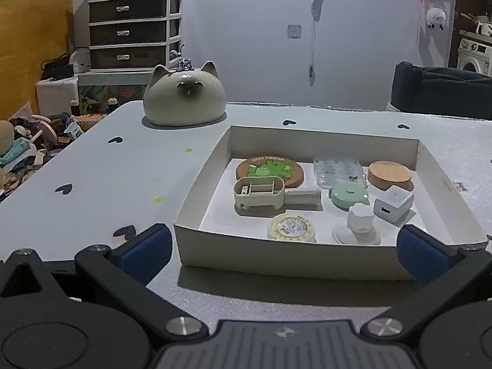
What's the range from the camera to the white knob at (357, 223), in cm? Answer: 36.4
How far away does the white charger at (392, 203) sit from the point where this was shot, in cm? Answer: 41.0
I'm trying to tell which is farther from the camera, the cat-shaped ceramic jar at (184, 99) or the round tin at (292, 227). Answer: cat-shaped ceramic jar
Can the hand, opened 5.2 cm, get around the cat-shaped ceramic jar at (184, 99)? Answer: no
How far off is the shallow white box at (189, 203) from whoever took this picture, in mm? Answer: 363
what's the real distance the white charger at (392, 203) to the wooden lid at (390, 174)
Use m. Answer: 0.088
